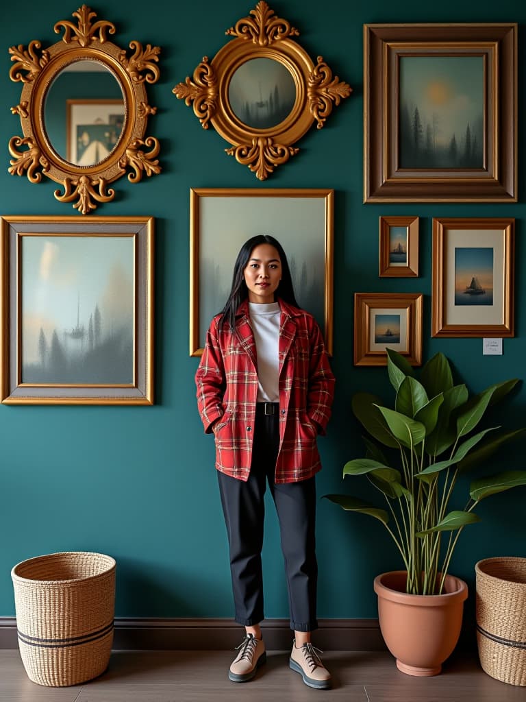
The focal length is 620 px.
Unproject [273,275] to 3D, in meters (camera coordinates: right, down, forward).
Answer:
(0.04, -0.29, 2.34)

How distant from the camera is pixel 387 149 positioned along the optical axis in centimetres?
251

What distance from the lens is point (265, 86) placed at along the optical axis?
2.52 meters

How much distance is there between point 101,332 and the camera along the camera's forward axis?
2.55 metres

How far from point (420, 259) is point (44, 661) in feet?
6.84

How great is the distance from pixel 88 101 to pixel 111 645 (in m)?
2.17

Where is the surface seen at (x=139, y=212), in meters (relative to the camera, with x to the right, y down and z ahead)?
(-0.51, -0.57, 2.54)

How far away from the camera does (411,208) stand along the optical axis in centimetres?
254

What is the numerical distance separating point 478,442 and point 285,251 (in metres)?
1.09

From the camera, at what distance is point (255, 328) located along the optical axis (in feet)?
7.75

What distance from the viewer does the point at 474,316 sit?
2539 mm

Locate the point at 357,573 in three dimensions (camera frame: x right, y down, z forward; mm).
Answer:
(389, 918, 2545)

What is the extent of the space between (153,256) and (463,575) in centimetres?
183

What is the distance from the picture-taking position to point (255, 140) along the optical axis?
251 cm

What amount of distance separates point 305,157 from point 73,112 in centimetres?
97

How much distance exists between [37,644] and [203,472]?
0.86m

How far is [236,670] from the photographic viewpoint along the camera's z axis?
2244 mm

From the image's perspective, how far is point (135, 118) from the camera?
251 centimetres
